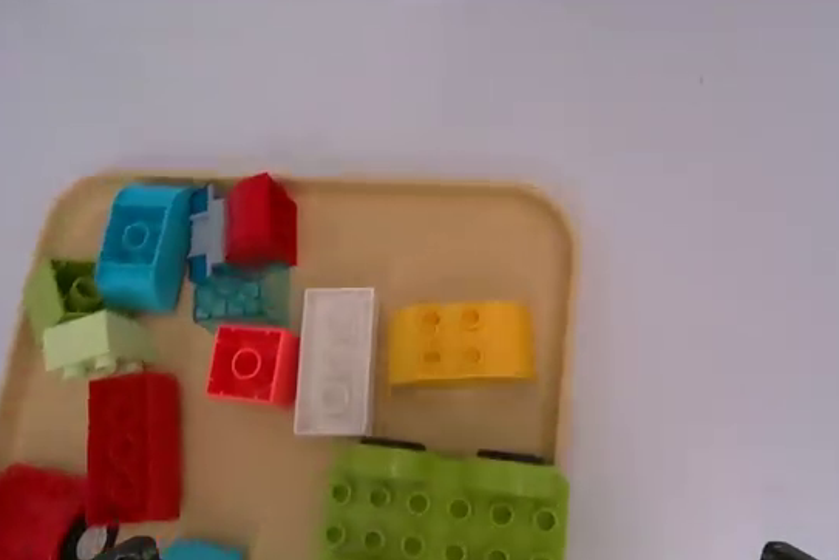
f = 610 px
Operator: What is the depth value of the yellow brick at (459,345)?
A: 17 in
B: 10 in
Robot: B: 10 in
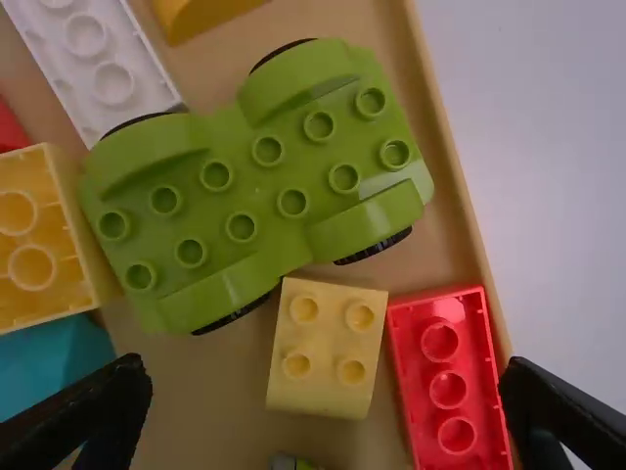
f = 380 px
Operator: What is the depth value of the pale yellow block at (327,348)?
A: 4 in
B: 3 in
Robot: A: 4 in
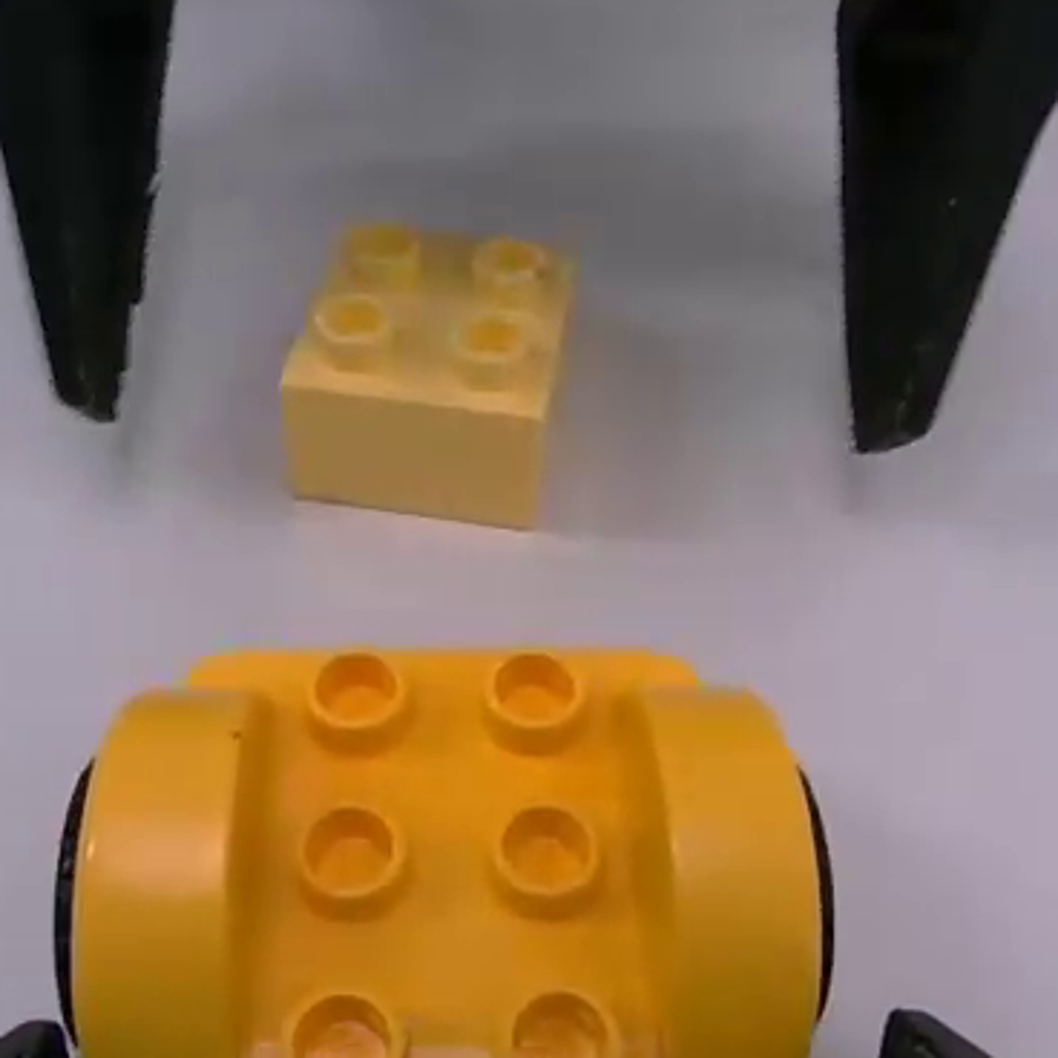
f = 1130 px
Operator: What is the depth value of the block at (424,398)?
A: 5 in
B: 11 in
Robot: A: 5 in
